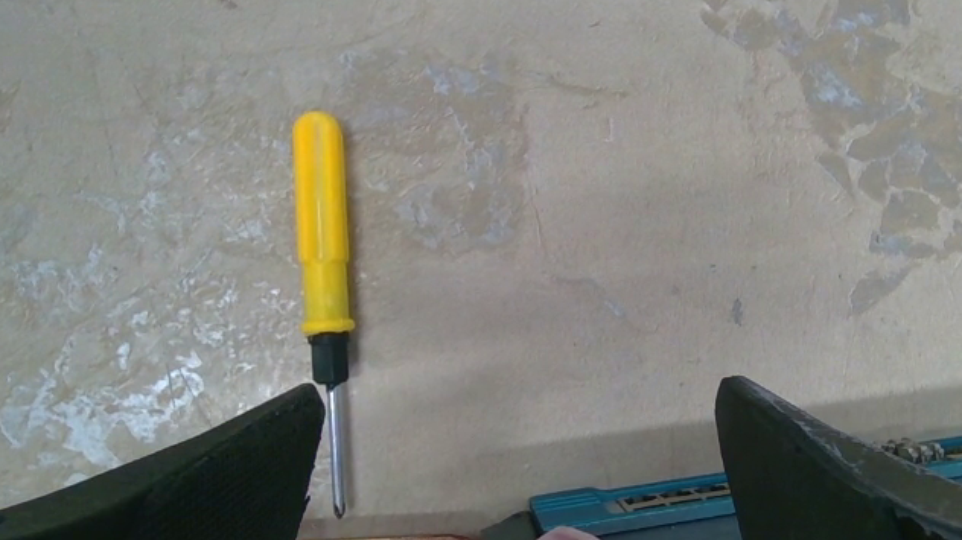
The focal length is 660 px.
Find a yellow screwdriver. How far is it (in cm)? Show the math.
Pixel: (317, 131)
Edges: (315, 111), (338, 518)
Size in the image = sqrt((338 - 315)^2 + (518 - 111)^2) = 408 px
Actual size ≈ 14.9 cm
Distance from the camera = focal length * actual size / size in the image = 660 * 14.9 / 408 = 24.1 cm
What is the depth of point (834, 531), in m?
0.087
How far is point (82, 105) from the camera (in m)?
0.238
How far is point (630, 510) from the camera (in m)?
0.225
